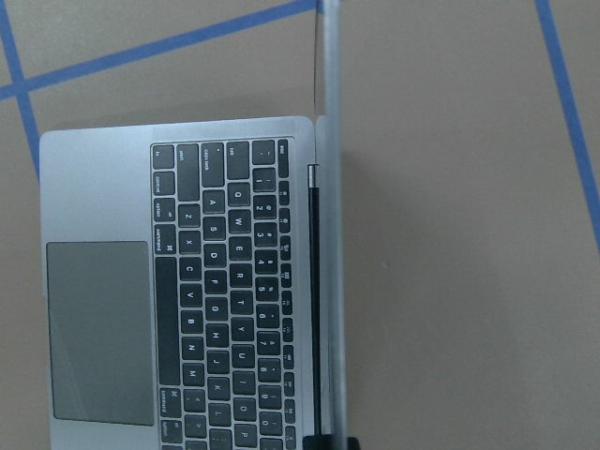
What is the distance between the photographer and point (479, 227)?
12.89 inches

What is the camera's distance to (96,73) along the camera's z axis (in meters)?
0.337

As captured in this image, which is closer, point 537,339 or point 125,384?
point 125,384

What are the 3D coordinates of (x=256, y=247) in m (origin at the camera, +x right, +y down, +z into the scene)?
(-0.025, 0.012, 0.254)

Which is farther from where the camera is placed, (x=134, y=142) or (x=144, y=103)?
(x=144, y=103)

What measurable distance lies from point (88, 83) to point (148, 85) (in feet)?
0.154

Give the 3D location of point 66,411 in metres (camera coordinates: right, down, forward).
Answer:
(-0.148, 0.117, 0.274)

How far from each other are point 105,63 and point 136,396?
247 mm

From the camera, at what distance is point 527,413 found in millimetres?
329

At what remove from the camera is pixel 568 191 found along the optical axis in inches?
12.74

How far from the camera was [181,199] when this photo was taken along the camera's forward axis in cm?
26.1

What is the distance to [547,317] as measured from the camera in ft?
1.071

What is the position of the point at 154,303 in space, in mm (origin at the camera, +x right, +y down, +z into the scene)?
(-89, 46, 264)

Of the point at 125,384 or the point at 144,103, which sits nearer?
the point at 125,384

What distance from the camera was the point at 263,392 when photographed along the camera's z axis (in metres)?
0.254

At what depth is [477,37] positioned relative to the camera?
1.064ft

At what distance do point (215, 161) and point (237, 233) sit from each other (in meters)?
0.045

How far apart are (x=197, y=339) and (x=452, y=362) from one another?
0.636ft

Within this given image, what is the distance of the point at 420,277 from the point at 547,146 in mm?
135

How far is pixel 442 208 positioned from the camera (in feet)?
1.078

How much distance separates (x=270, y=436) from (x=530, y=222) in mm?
238
